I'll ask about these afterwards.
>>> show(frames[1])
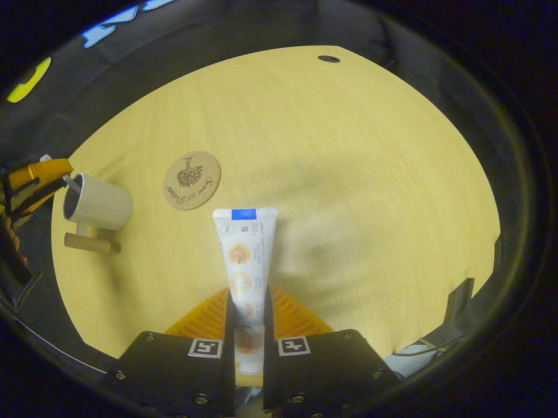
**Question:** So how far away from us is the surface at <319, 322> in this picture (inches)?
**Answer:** 3.6

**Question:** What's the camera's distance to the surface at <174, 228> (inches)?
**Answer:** 8.6

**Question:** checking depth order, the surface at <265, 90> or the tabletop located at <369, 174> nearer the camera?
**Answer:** tabletop located at <369, 174>

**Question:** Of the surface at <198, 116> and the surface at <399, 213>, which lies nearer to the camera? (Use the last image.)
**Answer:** surface at <399, 213>

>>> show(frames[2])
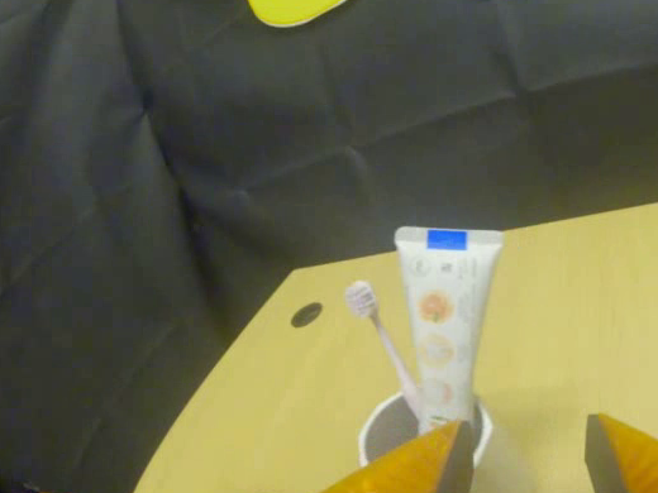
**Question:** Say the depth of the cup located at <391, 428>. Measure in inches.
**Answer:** 8.0

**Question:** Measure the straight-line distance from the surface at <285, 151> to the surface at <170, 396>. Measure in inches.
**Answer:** 24.4

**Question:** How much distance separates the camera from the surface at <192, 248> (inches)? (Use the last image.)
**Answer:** 35.9

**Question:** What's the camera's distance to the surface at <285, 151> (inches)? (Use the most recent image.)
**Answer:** 28.3

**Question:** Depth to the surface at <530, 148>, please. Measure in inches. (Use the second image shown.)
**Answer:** 18.6

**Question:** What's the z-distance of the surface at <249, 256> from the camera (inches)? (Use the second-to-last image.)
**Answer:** 4.7

